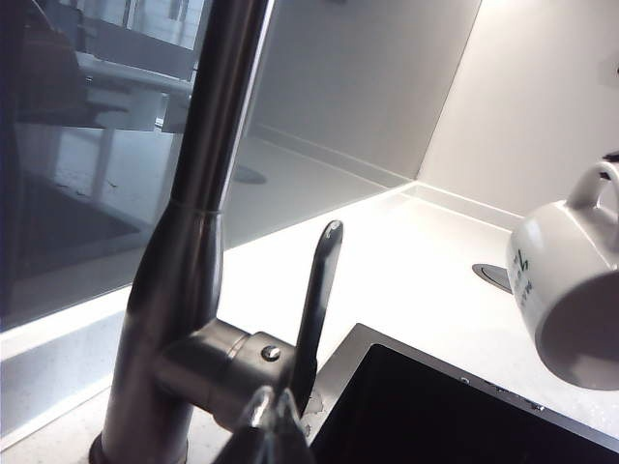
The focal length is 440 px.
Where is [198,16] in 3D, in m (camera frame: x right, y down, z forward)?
(-0.071, -0.130, 0.265)

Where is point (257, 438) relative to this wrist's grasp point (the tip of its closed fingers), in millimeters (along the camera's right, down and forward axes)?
(-2, 0, -14)

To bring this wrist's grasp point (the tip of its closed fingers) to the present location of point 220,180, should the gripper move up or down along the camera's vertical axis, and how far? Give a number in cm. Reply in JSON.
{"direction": "up", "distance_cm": 6.0}

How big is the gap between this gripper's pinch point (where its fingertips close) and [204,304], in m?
0.11

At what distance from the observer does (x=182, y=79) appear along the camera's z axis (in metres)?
0.27

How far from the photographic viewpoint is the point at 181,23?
254mm

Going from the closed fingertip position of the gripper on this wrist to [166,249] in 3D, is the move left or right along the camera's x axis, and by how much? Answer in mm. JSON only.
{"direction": "left", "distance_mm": 55}

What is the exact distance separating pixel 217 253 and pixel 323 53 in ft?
1.13

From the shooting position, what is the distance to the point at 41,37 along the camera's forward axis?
0.18m

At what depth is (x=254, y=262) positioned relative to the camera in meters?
0.44

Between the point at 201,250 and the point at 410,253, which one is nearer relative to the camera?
the point at 201,250

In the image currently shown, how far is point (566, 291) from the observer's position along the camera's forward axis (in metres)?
0.24

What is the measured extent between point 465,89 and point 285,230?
0.93 m

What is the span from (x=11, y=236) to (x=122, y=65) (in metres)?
0.10

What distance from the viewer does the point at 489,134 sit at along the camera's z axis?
1.24 meters

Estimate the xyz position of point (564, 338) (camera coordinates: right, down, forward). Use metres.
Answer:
(0.141, 0.060, 0.253)

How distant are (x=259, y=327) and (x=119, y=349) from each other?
196 mm

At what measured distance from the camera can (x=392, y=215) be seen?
42.18 inches

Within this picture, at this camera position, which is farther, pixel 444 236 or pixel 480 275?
pixel 444 236

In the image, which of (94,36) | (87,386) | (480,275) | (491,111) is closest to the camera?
(94,36)

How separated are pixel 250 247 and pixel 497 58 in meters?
1.06

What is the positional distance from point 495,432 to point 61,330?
0.36 meters

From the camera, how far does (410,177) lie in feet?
4.10

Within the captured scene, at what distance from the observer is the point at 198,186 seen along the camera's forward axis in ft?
0.60

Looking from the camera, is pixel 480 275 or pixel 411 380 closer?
pixel 411 380

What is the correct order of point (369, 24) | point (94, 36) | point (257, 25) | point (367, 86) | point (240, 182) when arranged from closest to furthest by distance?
point (257, 25) < point (94, 36) < point (240, 182) < point (369, 24) < point (367, 86)

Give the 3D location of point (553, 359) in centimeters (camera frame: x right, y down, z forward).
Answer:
(13.9, 7.4, 26.0)
